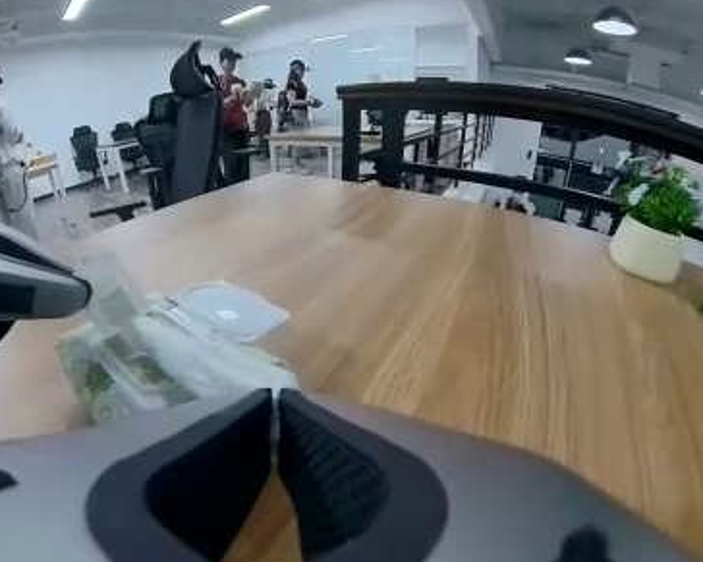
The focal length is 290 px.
whether the wipe pack at (136, 358) is farther from the viewer than the spot at pixel (493, 178)
(yes/no)
Answer: no
Depth order question: does the spot at pixel (404, 308) come after the spot at pixel (535, 165) going away from the camera? (yes/no)
Answer: no
Using depth, how far is the wipe pack at (136, 358) from the spot at pixel (298, 335)?
Answer: around 152mm
Can you tell how much farther the camera is from the spot at pixel (298, 335) than from the spot at pixel (331, 456)?
Answer: around 191mm
I want to know how far the spot at pixel (39, 55) is from the spot at pixel (493, 178).
Answer: around 6070mm
Is the spot at pixel (39, 55) less than 1000mm out from the lens? (yes/no)
Answer: no
Give me the direct distance from the spot at pixel (535, 165) to the spot at pixel (273, 338).
Answer: around 7525mm
How far away does the spot at pixel (273, 338) sit from the point where this was shot?
Answer: around 262mm
